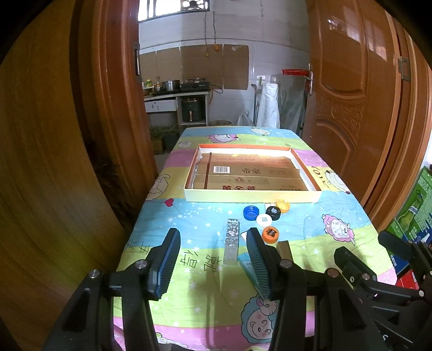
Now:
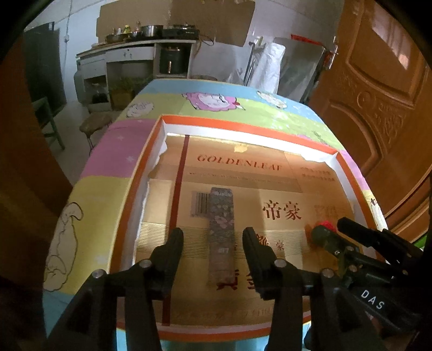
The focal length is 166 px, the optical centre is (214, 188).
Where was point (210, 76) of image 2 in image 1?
[225, 120]
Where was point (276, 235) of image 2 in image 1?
[247, 178]
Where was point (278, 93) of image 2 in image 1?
[281, 125]
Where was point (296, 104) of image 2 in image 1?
[279, 131]
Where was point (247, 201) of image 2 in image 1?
[235, 169]
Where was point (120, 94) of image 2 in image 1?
[153, 140]
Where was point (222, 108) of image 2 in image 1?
[228, 140]
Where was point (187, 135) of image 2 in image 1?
[210, 152]
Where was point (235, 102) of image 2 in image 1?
[235, 136]
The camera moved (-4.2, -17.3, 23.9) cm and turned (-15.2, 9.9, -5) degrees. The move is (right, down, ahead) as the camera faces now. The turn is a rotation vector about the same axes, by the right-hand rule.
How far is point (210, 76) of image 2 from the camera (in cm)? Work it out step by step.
In image 1: (225, 120)
Lens distortion: too large to triangulate
Estimated depth ≈ 157.2 cm
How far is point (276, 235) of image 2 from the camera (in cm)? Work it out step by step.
In image 1: (247, 178)
Lens distortion: too large to triangulate
Estimated depth ≈ 15.1 cm
